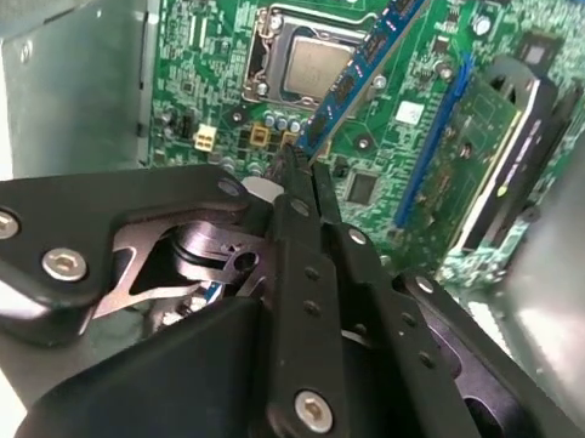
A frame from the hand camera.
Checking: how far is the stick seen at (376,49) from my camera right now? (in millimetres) 173 millimetres
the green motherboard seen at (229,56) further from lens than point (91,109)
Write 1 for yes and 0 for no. 1
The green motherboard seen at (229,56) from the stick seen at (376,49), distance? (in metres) 0.108 metres
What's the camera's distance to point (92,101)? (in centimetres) 19.5 centimetres
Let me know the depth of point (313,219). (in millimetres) 131 millimetres
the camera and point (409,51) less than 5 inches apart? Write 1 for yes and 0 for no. 0
